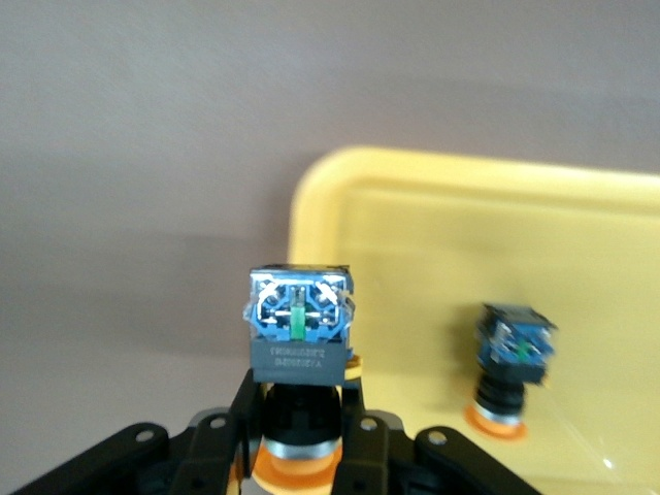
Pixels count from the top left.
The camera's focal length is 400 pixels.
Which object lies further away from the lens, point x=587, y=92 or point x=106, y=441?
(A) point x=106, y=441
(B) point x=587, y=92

B

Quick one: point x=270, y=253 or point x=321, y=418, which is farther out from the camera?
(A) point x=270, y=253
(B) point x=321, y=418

A

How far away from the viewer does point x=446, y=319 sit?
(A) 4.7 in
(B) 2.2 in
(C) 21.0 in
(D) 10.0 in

D

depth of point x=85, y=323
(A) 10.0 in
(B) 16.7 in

A

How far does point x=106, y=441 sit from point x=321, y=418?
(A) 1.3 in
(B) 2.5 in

B

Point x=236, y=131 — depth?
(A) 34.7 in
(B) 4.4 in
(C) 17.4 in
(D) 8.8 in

D

